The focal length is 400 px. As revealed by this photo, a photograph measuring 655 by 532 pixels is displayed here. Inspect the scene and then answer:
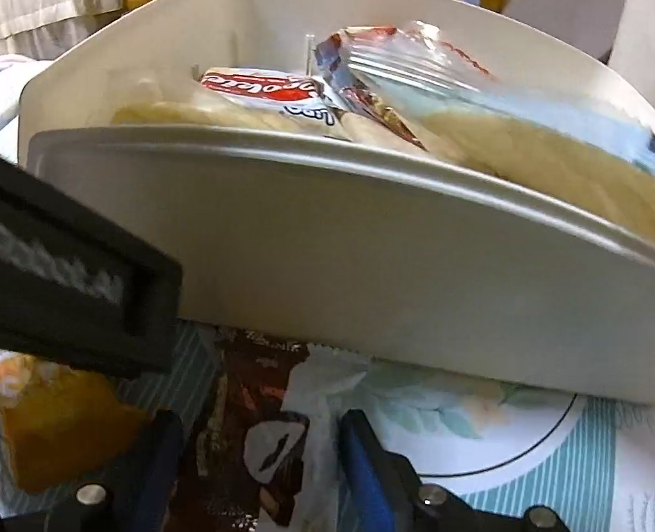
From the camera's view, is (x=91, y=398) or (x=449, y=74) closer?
(x=91, y=398)

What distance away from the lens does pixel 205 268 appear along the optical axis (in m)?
0.101

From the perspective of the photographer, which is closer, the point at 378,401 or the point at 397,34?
the point at 378,401

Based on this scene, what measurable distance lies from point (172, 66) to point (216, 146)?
0.155 metres

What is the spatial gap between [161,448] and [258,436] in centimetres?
3.0

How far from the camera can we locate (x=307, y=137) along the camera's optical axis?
0.070 meters

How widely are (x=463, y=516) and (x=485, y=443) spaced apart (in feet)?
0.217

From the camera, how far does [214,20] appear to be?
8.75 inches

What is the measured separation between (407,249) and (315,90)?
11.2 cm

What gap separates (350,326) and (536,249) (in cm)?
5.9

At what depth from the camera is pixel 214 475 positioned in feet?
0.330

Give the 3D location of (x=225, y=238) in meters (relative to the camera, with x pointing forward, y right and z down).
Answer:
(0.090, -0.024, -0.007)

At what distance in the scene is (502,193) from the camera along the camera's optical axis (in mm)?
71

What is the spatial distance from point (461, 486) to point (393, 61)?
21.6 centimetres

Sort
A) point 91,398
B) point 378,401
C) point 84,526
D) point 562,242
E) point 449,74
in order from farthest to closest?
point 449,74 > point 378,401 > point 91,398 > point 562,242 > point 84,526

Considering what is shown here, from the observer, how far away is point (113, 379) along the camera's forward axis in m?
0.120

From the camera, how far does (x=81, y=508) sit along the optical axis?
0.058 metres

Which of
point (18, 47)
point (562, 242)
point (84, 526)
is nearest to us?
point (84, 526)

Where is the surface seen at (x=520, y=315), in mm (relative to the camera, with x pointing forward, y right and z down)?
(98, 53, 12)

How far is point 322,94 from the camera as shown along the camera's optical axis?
0.167 metres

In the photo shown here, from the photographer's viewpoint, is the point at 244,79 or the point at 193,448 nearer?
the point at 193,448

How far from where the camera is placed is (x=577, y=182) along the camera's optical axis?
6.53 inches

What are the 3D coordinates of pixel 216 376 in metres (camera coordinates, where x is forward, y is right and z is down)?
(0.123, -0.037, 0.037)
